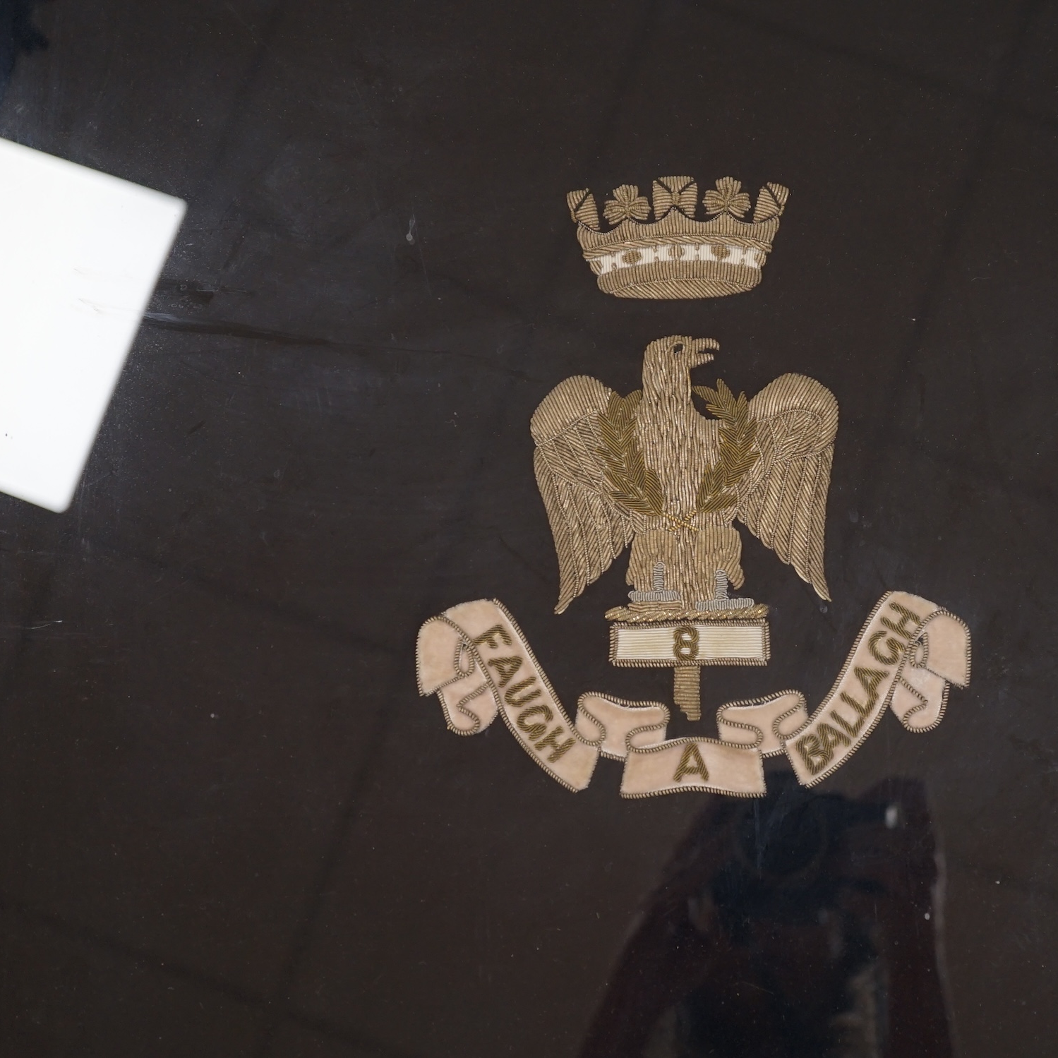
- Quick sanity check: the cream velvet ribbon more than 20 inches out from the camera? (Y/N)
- Y
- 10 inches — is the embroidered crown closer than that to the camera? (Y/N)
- N
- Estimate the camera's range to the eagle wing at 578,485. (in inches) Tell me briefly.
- Maybe 26.4 inches.
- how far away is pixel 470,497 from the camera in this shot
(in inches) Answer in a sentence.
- I'd estimate 26.6 inches.
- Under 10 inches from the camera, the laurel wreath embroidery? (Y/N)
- N
